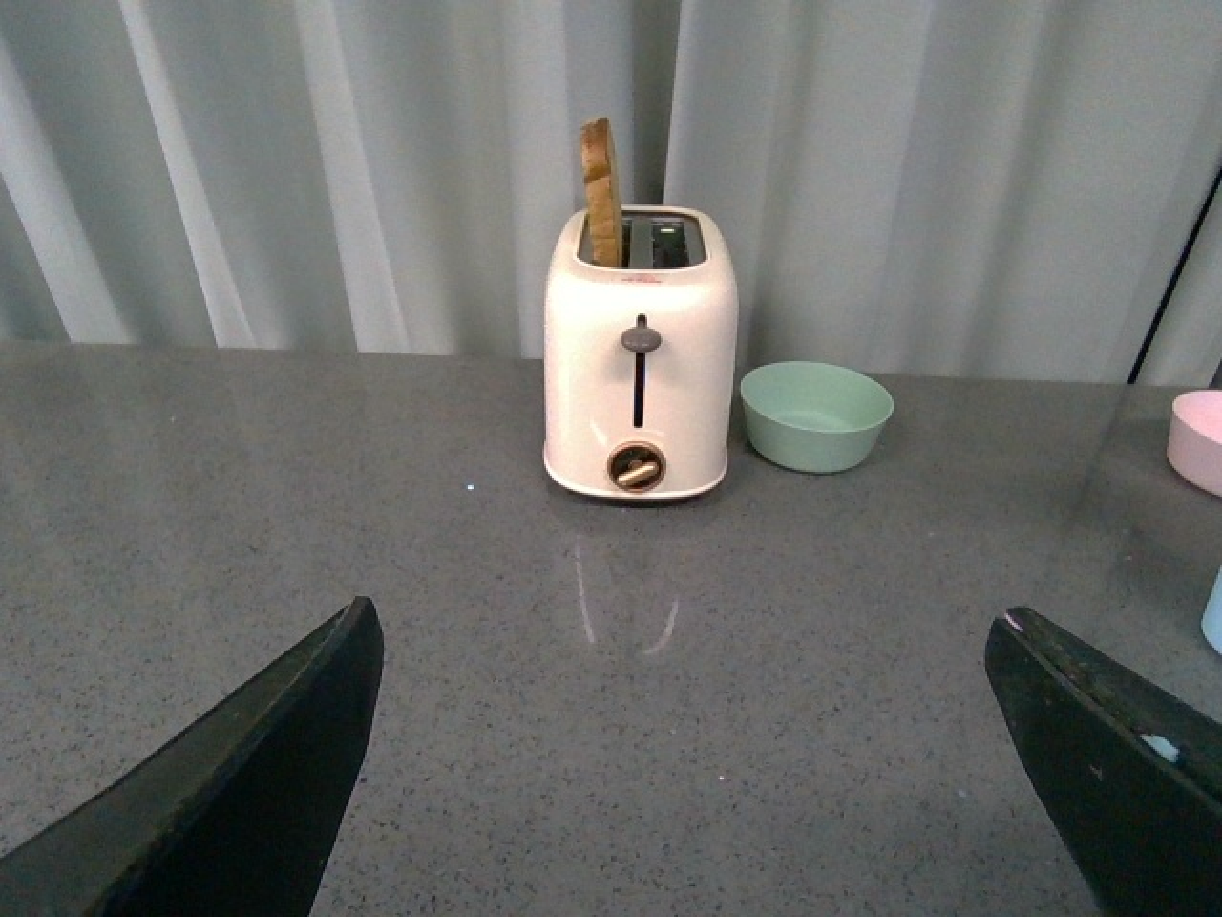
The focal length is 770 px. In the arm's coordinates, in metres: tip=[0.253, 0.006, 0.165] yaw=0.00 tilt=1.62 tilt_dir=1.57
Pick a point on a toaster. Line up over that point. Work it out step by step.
Toaster: pixel (642, 363)
Going straight down, the gripper lands: below the picture
Offset right in the picture: about 0.016 m
Offset up in the picture: about 0.372 m
Picture right, in the arm's axes = (cos(yaw), sin(yaw)) = (cos(0.00), sin(0.00)) = (1.000, 0.000)
Picture up, in the arm's axes = (-sin(yaw), cos(yaw)) = (0.000, 1.000)
Move = offset right * picture right + offset up * picture up = 0.016 * (1.000, 0.000) + 0.372 * (0.000, 1.000) = (0.016, 0.372) m
Goal = tip + move = (0.253, 0.006) + (0.016, 0.372) = (0.269, 0.378) m
Length of the move = sqrt(0.016^2 + 0.372^2) = 0.372 m
Lined up before the move (within 0.02 m)? 0.372 >= 0.02, so no
